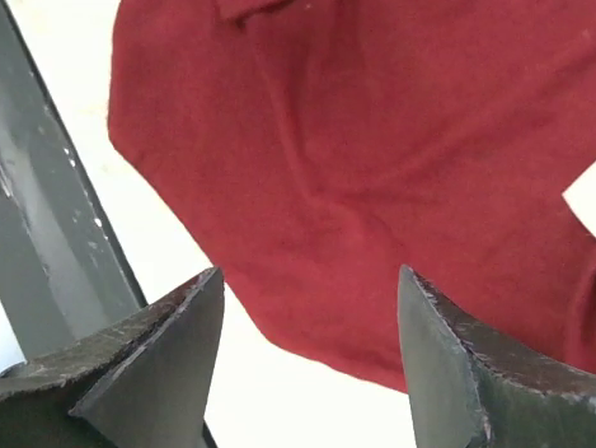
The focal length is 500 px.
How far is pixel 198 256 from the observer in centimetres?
34.6

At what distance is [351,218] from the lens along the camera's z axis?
0.989ft

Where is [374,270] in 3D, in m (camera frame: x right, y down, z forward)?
(0.046, 0.028, 0.298)

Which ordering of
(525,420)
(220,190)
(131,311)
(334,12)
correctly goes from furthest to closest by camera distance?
(131,311) > (220,190) > (334,12) > (525,420)

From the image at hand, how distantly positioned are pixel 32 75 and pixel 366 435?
1.205ft

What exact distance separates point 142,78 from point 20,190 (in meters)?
0.139

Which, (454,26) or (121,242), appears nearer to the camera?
(454,26)

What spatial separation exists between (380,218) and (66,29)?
0.289 meters

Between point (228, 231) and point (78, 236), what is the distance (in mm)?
129

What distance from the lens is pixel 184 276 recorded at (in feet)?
1.149

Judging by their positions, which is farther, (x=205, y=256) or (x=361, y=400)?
(x=205, y=256)

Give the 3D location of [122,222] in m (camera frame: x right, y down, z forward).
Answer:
(-0.127, -0.002, 0.371)

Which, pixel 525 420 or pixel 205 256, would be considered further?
pixel 205 256

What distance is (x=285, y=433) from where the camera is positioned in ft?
1.052

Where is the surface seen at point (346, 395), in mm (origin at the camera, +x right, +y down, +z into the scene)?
(30, 105, 305)

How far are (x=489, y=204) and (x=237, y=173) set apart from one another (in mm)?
160

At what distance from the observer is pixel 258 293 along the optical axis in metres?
0.326

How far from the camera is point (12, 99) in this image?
1.346ft

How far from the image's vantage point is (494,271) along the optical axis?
10.69 inches

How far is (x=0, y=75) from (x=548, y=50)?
1.341 feet

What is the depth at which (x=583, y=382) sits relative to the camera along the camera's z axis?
65 mm

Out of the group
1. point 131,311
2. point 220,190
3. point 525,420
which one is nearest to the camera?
point 525,420

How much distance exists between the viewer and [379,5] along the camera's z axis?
296 millimetres
